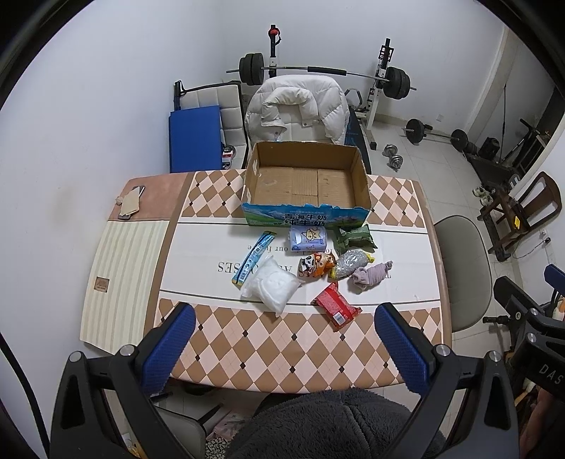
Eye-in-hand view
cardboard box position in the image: <305, 182>
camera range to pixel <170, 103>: 0.810 m
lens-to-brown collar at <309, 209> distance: not in this picture
